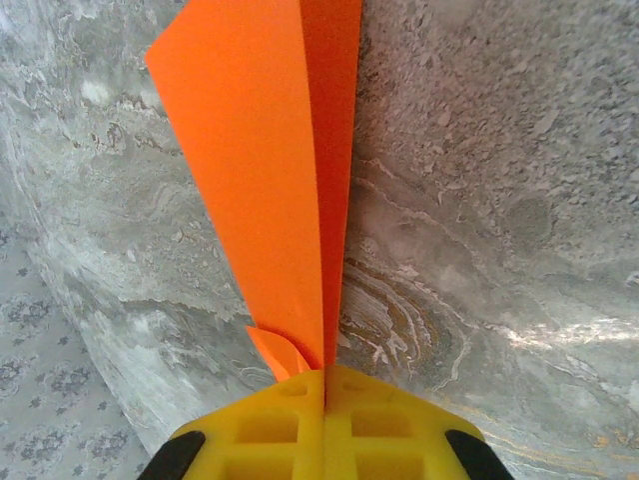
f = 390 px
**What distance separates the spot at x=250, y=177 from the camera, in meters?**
roughly 0.147 meters

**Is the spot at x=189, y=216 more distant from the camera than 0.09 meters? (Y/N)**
Y

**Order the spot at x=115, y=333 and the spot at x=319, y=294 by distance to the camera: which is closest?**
the spot at x=319, y=294

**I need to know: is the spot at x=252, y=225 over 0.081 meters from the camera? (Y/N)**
Y

